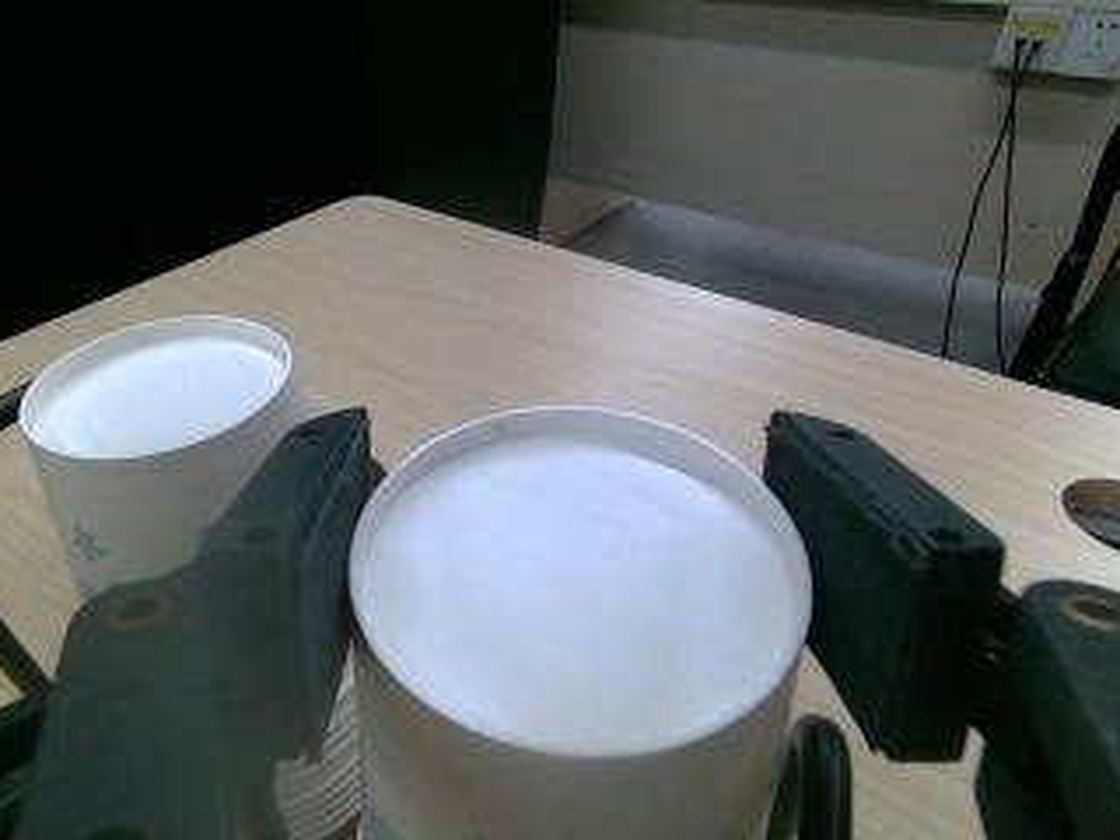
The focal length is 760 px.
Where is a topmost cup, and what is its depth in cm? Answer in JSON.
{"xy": [579, 607], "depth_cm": 8.0}
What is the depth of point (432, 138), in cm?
117.5
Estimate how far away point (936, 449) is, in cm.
34.8
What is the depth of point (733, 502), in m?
0.092
